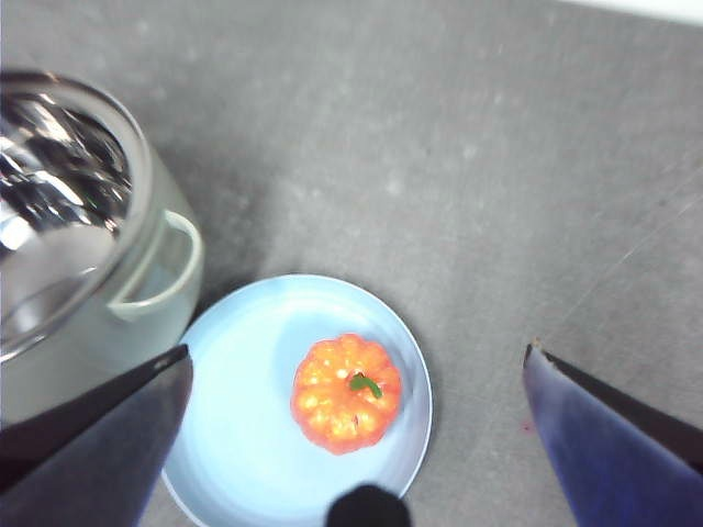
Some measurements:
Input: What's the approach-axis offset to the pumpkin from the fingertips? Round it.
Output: 16 centimeters
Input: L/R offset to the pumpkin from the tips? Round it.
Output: 1 centimeter left
